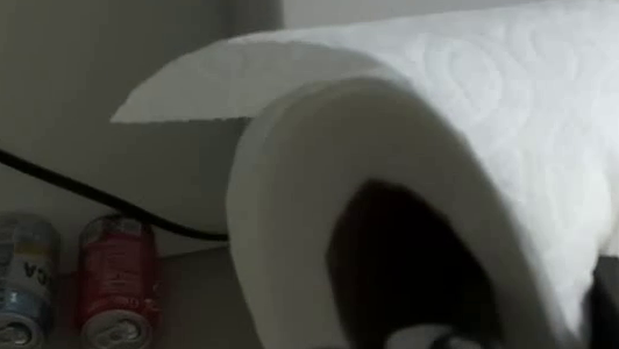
Along the camera's viewing axis, pixel (x=161, y=36) is 65.8 cm out.
Relative to the camera, pixel (x=120, y=47) sits at a depth of 65.8 cm.
Measured point to point, pixel (x=398, y=102) and pixel (x=161, y=36) are 52.8 cm apart.
The 3D distance between pixel (x=72, y=297) and pixel (x=101, y=261) comes to 6.9 cm.
Relative to the camera, pixel (x=560, y=172) sits at a depth of 15.2 cm.
